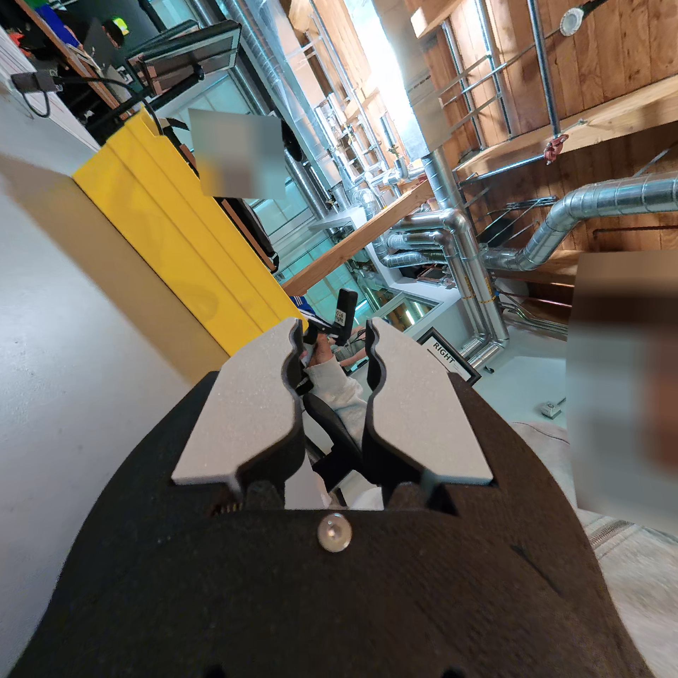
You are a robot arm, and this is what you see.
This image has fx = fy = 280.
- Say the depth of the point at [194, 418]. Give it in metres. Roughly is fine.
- 0.08 metres
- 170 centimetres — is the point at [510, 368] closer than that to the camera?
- No
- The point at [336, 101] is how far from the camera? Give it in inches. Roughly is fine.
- 154 inches
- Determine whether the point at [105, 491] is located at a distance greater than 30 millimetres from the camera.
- Yes
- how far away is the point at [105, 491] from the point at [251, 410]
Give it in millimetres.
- 34 millimetres
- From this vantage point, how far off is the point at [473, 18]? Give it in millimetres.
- 2320 millimetres
